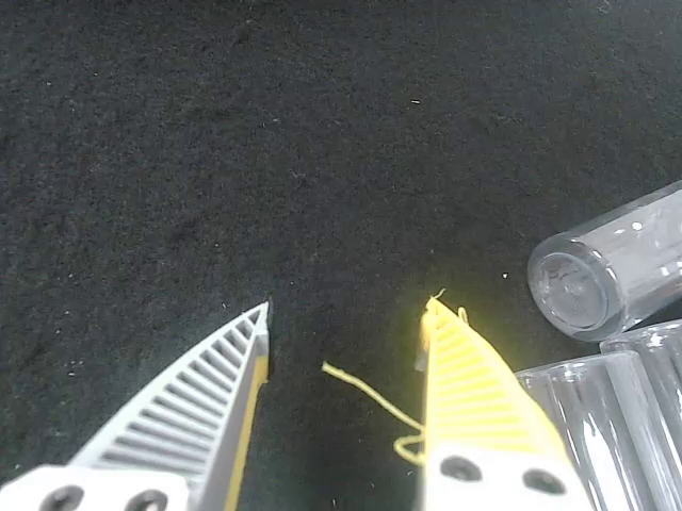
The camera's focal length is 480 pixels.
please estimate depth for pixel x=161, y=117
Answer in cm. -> 20.3
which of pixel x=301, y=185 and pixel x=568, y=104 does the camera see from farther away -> pixel x=568, y=104
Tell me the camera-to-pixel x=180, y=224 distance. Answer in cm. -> 18.5
